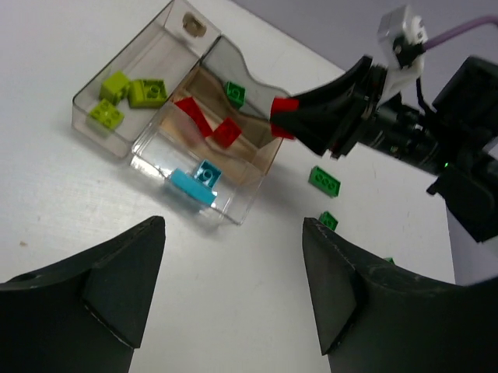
the green brick at <320, 179> from gripper fingertips (centimetres):
43.5
